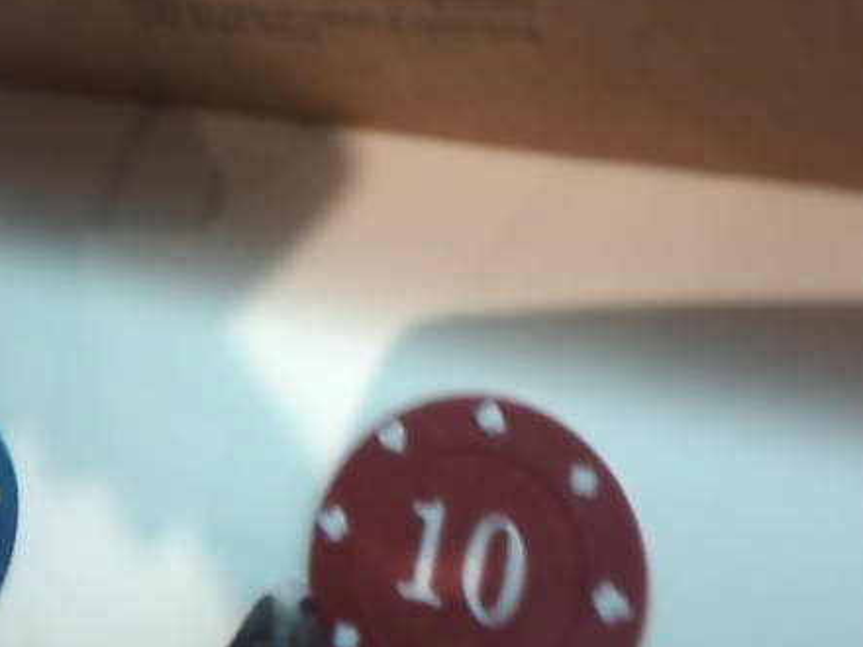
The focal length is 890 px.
[INFO] L/R of the chip at 479,561 w.r.t. gripper: right
[INFO] fingertips to the chip at 479,561 along approach axis (mm): 6
